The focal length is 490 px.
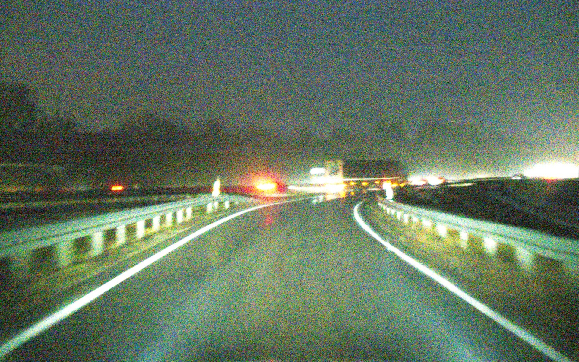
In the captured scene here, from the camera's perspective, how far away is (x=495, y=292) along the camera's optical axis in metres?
6.79

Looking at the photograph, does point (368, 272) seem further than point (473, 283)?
Yes

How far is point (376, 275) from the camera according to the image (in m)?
7.92

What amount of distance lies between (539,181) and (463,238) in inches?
1978

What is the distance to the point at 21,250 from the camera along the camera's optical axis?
6.35 metres

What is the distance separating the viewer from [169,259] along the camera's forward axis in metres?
8.92

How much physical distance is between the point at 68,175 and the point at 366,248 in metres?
55.6

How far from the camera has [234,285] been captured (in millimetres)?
6959

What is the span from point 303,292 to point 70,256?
5000mm

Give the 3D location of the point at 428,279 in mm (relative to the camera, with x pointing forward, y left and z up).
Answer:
(7569, -2082, -1503)

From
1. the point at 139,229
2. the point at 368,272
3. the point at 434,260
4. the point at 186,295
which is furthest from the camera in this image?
the point at 139,229

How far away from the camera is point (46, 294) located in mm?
6188

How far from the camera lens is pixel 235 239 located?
476 inches

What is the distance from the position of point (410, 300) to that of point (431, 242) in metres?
5.28

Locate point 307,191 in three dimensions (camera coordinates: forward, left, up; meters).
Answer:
(45.48, -1.27, -1.19)

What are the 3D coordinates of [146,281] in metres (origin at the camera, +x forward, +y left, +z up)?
(7.13, 2.16, -1.44)

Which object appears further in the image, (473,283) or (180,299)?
(473,283)

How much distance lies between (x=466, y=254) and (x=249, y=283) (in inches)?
172

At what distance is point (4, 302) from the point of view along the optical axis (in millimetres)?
5654

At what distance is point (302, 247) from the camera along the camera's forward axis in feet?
35.3

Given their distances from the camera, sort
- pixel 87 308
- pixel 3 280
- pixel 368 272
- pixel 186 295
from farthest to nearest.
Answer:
pixel 368 272, pixel 3 280, pixel 186 295, pixel 87 308

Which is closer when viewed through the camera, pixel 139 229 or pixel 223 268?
pixel 223 268

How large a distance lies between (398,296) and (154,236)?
777 cm
